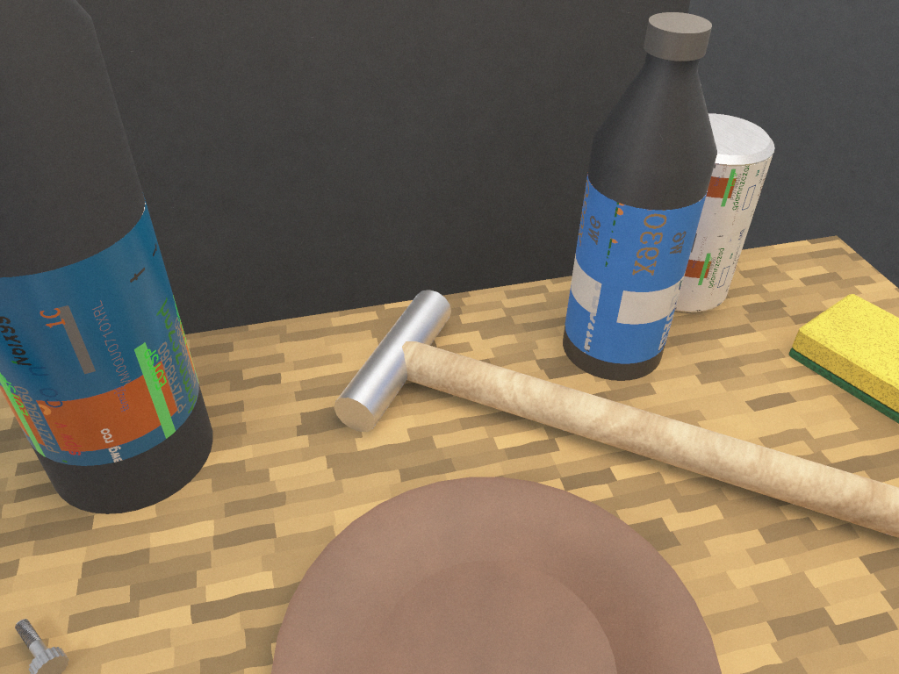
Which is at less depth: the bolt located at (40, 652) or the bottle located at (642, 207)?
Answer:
The bolt
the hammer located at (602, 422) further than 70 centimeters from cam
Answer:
No
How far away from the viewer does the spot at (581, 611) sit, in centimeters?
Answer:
About 35.1 centimeters
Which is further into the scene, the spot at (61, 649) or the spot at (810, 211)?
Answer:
The spot at (810, 211)
